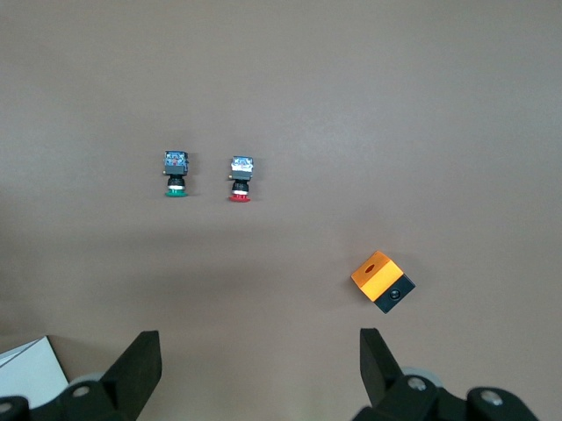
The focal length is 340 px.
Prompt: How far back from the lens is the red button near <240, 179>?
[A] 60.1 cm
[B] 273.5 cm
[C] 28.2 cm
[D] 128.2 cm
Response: [A] 60.1 cm

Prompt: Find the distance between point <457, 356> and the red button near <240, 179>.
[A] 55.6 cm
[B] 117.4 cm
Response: [A] 55.6 cm

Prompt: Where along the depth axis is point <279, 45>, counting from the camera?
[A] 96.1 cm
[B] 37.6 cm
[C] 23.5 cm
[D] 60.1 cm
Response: [D] 60.1 cm

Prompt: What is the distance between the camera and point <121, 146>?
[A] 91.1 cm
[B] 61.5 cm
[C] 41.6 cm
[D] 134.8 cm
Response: [B] 61.5 cm

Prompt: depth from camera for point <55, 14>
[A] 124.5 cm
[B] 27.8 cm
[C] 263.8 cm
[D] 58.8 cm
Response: [D] 58.8 cm

